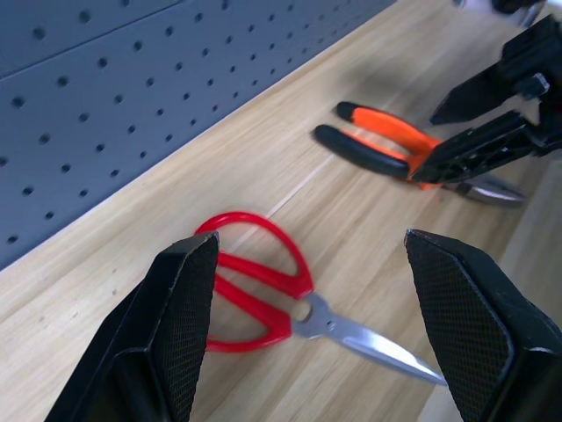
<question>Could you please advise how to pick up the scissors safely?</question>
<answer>Grip the handles, avoiding the blades.</answer>
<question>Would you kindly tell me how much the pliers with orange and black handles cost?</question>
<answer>Sorry, the photo can't tell me that.</answer>
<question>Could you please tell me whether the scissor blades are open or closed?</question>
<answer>They look closed.</answer>
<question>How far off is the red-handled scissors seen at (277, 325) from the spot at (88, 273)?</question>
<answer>12.6 centimetres</answer>
